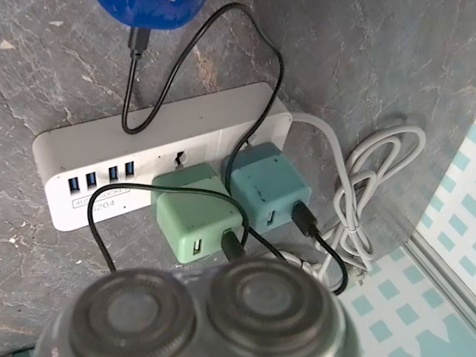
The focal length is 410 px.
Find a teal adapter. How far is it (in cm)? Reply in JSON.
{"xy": [267, 185], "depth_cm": 24.5}
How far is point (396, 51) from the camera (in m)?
0.325
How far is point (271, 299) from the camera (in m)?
0.067
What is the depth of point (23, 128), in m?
0.216
